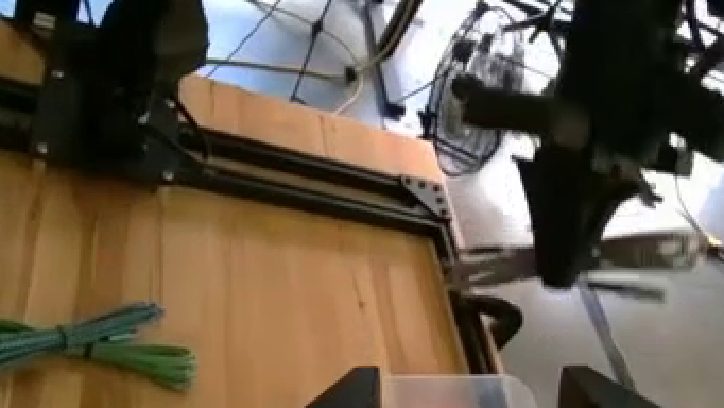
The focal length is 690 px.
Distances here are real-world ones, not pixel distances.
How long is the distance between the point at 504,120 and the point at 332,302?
0.390 meters

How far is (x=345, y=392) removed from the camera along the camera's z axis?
3.65 inches

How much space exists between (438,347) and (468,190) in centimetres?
186.8

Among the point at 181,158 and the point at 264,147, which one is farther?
the point at 264,147

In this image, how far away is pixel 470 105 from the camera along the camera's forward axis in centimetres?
33.1

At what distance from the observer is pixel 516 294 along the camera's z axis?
2204 millimetres

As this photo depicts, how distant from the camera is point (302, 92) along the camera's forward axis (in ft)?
7.989

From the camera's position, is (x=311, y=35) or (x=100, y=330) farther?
(x=311, y=35)

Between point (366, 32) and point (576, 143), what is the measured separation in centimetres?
271.4

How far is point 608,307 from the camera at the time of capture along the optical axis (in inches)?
93.25

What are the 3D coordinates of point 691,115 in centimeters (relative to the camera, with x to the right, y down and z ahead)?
(16.5, -4.4, 33.8)

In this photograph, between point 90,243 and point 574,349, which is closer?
point 90,243

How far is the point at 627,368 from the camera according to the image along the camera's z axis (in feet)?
7.118

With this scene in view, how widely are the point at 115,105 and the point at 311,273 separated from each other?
23.3cm

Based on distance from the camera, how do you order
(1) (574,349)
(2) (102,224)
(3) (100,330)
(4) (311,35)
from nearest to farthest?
1. (3) (100,330)
2. (2) (102,224)
3. (1) (574,349)
4. (4) (311,35)

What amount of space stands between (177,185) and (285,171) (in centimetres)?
12.4

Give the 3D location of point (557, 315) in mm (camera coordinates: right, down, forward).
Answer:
(652, 371, 2225)

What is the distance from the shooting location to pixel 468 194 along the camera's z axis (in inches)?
98.52

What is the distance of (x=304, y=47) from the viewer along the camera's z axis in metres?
2.648

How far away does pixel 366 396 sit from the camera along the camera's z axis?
9.1 cm

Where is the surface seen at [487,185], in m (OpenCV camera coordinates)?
(0.476, -0.065, 2.588)

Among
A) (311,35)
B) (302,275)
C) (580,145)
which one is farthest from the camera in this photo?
(311,35)

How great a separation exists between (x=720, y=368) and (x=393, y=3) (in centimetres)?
201.6
